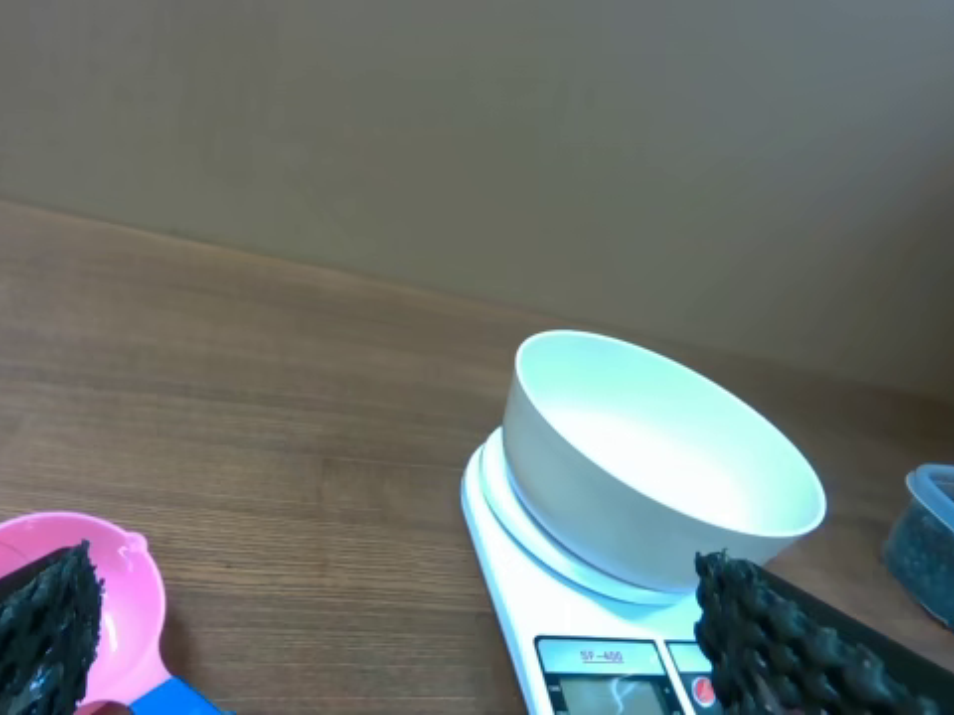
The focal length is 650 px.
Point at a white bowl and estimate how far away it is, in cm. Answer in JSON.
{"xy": [660, 475], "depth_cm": 39.9}
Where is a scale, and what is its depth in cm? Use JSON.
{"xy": [599, 634], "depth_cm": 30.2}
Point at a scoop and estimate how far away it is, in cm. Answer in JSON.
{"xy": [130, 678], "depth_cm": 21.8}
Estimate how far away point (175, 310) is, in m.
0.474
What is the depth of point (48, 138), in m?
0.523
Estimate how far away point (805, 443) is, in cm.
61.2
